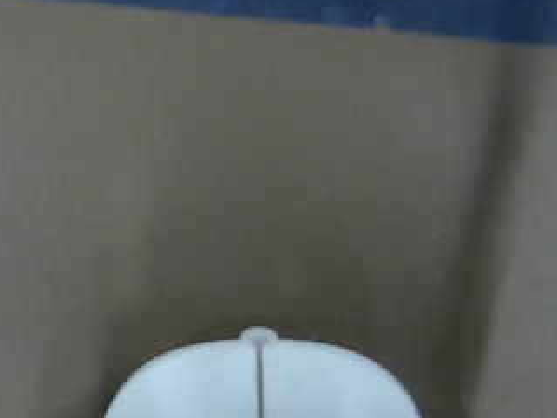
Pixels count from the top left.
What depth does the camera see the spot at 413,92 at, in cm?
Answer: 13 cm
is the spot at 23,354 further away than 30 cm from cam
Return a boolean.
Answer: False
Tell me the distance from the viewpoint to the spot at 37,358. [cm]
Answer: 14 cm
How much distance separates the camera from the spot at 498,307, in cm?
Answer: 14 cm
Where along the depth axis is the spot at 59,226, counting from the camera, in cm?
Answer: 13 cm
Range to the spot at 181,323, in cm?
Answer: 14 cm
